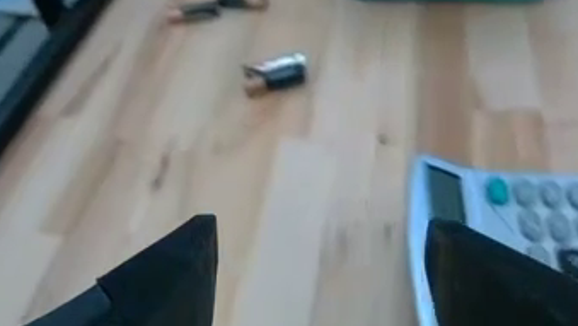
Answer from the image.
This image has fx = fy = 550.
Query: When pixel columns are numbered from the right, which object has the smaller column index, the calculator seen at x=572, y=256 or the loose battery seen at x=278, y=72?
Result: the calculator
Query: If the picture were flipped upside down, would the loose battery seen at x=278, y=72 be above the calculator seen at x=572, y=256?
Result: no
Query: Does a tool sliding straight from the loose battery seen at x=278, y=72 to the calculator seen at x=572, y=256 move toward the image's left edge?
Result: no
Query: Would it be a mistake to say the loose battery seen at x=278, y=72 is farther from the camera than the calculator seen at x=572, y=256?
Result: no
